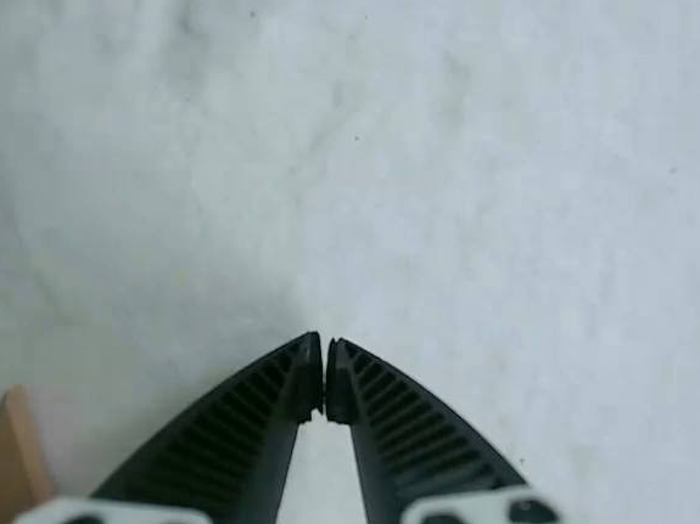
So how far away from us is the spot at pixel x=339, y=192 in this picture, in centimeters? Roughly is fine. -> ~13 cm
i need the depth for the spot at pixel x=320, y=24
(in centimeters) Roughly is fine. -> ~13 cm
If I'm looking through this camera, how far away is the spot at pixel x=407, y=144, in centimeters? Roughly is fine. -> ~14 cm
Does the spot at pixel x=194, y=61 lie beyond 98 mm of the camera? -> yes
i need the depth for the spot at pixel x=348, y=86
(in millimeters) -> ~135 mm
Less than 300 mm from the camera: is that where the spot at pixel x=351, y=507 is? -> yes
